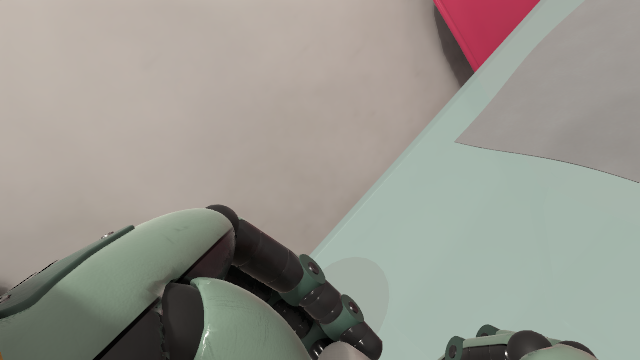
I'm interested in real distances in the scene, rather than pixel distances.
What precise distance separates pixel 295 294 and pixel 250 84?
37.9 cm

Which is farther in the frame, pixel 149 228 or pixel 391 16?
pixel 391 16

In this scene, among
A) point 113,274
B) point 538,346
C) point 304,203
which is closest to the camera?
point 113,274

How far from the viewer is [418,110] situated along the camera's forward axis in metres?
0.579

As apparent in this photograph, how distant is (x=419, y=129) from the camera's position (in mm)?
591

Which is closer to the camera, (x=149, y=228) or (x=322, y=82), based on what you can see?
(x=149, y=228)

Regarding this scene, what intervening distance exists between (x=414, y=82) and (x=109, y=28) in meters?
0.382

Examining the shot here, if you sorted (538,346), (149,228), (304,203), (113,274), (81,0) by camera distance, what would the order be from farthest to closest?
(304,203), (81,0), (538,346), (149,228), (113,274)

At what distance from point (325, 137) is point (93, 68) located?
0.911 feet

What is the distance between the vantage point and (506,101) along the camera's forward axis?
316 mm

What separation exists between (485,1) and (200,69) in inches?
14.00

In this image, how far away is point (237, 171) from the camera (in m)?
0.503

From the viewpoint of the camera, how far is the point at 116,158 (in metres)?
0.444

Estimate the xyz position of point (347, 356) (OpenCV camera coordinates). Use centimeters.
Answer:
(0.9, 5.8, 13.0)

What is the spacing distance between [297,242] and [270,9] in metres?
0.308

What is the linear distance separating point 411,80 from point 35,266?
1.705ft

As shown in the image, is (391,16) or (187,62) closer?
(187,62)

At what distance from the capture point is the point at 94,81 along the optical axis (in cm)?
41.3

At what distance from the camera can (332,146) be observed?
1.784 ft

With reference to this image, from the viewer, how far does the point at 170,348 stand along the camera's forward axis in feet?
0.227

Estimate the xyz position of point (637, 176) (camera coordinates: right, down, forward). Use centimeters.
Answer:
(16.9, -0.2, 21.2)

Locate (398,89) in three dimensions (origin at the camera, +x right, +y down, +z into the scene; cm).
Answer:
(11.0, -12.6, 55.5)

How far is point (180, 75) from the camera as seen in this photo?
1.452ft
